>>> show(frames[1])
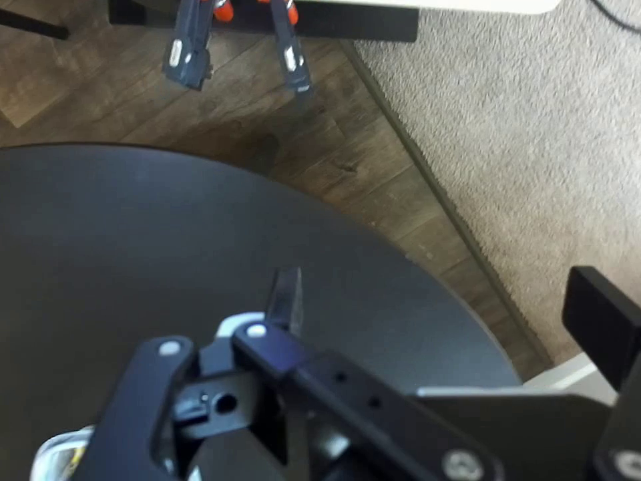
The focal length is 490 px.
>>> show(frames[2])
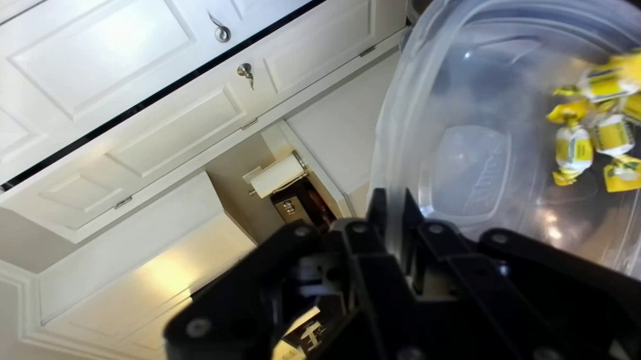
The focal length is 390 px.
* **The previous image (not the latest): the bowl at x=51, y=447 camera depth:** 54.6 centimeters
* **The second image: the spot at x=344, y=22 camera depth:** 158.5 centimeters
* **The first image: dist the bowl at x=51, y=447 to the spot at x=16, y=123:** 89.3 centimeters
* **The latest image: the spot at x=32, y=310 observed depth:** 174.5 centimeters
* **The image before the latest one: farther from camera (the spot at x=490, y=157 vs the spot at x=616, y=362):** the spot at x=490, y=157
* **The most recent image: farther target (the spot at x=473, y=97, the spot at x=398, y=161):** the spot at x=473, y=97
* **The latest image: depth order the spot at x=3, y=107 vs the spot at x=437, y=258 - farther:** the spot at x=3, y=107
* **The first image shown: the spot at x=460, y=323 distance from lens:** 53.2 centimeters
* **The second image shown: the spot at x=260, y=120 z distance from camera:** 178.2 centimeters
